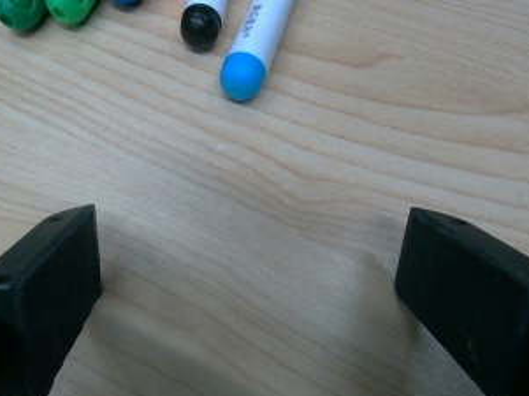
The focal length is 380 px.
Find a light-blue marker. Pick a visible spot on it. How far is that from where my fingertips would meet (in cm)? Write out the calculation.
Where the fingertips would meet: pixel (240, 232), depth ≈ 11.2 cm
Light-blue marker: pixel (250, 57), depth ≈ 12.1 cm
Ahead = object depth - fingertip depth = 12.1 - 11.2 = 0.9 cm
Right of the fingertips ≈ 0.4 cm
Down from the fingertips ≈ -5.5 cm
Distance = √(ahead² + right² + down²) = √(0.9² + 0.4² + (-5.5)²) = 5.6 cm
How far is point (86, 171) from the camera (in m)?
0.119
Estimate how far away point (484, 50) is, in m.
0.144
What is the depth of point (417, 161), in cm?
12.0
